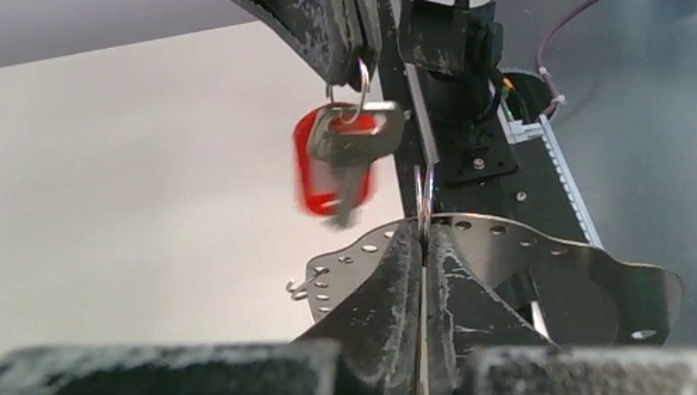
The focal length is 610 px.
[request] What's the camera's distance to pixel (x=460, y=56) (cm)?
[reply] 51.5 centimetres
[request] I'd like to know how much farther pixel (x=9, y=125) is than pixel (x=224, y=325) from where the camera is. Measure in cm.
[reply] 22.8 centimetres
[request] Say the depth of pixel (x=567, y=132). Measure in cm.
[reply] 58.7 centimetres
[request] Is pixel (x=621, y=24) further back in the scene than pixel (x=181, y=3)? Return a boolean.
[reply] false
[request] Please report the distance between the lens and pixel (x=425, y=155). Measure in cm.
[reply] 61.5 centimetres
